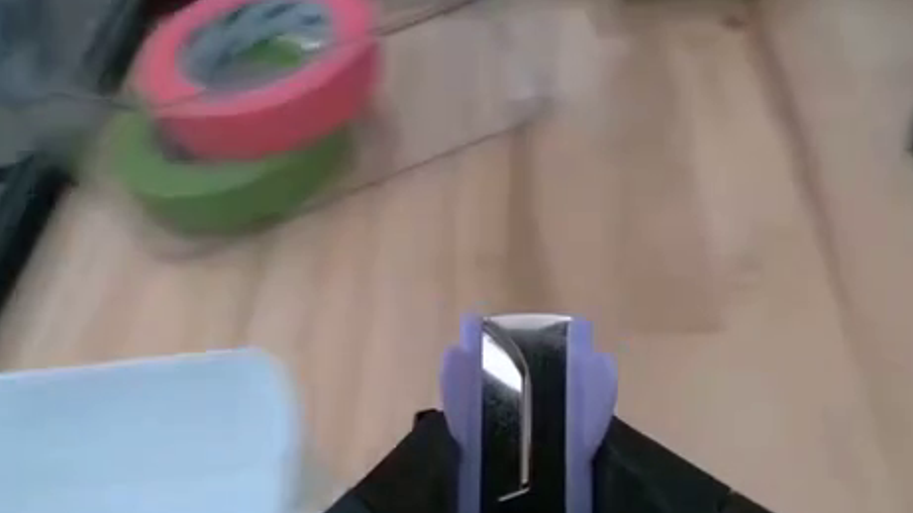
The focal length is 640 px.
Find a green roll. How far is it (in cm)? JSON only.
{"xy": [224, 171], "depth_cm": 30.7}
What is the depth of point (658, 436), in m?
0.242
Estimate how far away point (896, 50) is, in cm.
33.8
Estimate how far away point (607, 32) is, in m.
0.375
